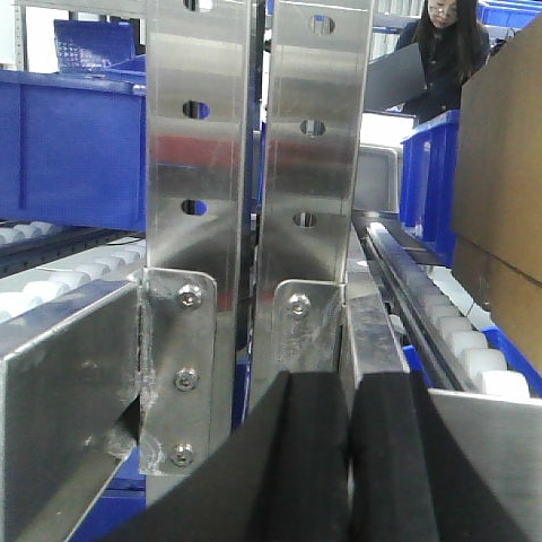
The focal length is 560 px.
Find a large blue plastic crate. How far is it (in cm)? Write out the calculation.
Position in the image: (69, 134)
Opposite edges: (69, 77), (69, 224)
Size in the image = 224 − 77 = 147 px
Physical size ≈ 17.3 cm
Depth = focal length × physical size ÷ size in the image = 560 × 17.3 ÷ 147 = 65.9 cm
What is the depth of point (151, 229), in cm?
28.4
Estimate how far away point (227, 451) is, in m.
0.086
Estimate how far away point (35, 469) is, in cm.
20.0
